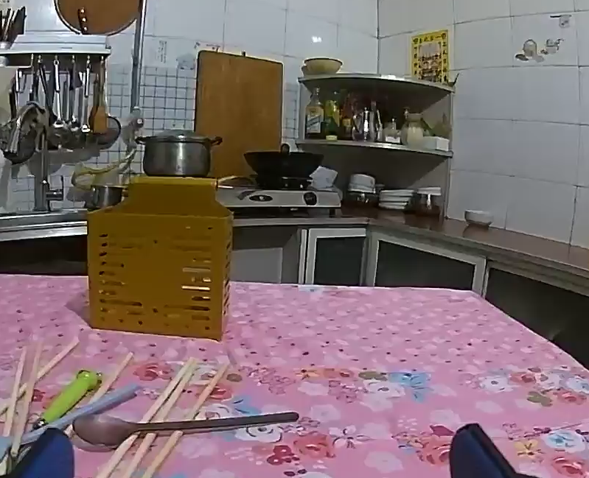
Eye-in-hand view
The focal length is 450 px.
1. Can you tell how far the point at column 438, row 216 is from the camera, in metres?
around 2.051 m
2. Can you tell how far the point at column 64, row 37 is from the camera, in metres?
around 1.492 m
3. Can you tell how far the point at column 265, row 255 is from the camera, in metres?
around 1.584 m
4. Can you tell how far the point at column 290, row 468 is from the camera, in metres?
around 0.260 m
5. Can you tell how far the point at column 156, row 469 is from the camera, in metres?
around 0.244 m
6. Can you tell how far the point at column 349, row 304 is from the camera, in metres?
around 0.620 m
